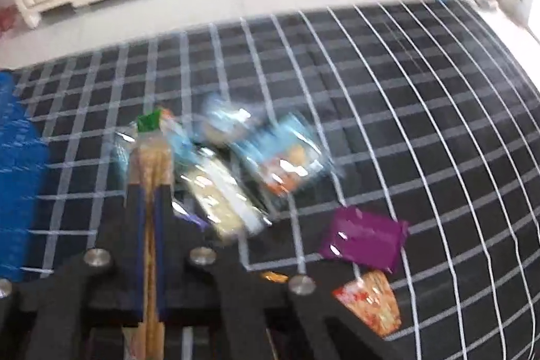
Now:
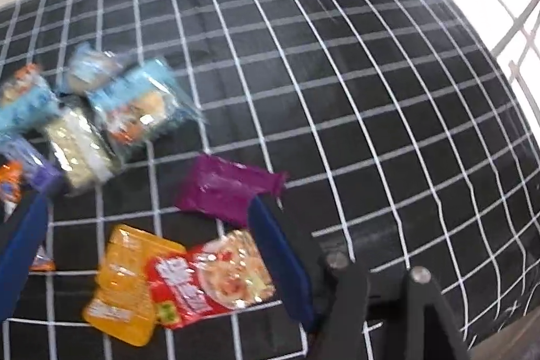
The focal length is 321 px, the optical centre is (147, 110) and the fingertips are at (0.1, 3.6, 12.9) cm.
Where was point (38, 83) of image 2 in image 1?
[176, 130]
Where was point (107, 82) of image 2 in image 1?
[250, 134]
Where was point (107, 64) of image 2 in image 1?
[242, 117]
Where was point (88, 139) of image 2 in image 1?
[232, 189]
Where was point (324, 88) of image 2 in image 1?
[429, 145]
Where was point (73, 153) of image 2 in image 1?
[218, 203]
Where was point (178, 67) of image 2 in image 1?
[307, 124]
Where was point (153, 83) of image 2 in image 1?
[300, 137]
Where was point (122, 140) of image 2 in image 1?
[277, 191]
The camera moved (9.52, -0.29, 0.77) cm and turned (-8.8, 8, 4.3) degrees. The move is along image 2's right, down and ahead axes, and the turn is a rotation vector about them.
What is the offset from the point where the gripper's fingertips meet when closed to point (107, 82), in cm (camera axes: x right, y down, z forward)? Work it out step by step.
In image 1: (250, 134)
Lens distortion: small
With the camera's turn undone = (250, 134) rotated by (8.8, -8, -4.3) degrees = (202, 79)
Parallax in x = 202 - 107 = 95 px
Pixels from centre = 202 - 147 = 55 px
Depth = (focal length * move right - pixels from centre * move ahead) / parallax = (321 * 9.52 - 55 * 0.77) / 95 = (3055.92 - 42.35) / 95 = 3013.57 / 95 = 31.7 cm
Right of the camera = (x - centre x) * depth / focal length = (107 - 147) * 31.7 / 321 = -4.0 cm
Down from the camera = (y - centre y) * depth / focal length = (82 - 110) * 31.7 / 321 = -2.8 cm
From the fingertips = (right, down, depth) - fingertips = (-4.0, -2.8, 31.7) - (0.1, 3.6, 12.9) = (-4.1, -6.4, 18.8) cm
Between the fingers? no
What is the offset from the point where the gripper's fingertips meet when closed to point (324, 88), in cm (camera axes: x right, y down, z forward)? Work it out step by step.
In image 1: (429, 145)
Lens distortion: too large to triangulate
Depth by eye ~ 27.2 cm
Right of the camera ~ 16.8 cm
Down from the camera ~ -2.1 cm
From the fingertips = (right, down, depth) - fingertips = (16.8, -2.1, 27.2) - (0.1, 3.6, 12.9) = (16.7, -5.7, 14.3) cm
Between the fingers? no
